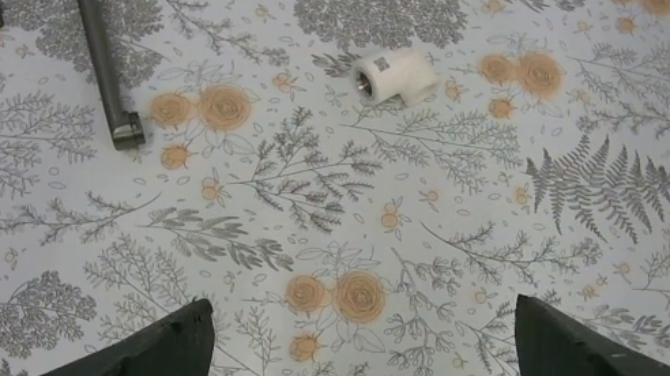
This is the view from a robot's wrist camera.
| L/R of the dark lever handle w.r.t. gripper | left |
| the loose white elbow sideways correction (inches; use signs: + is right) | 0.8 |
| the dark lever handle along-axis distance ahead of gripper (inches) | 11.4 |
| forward reach from the jaw tips to the loose white elbow (inches) | 11.3 |
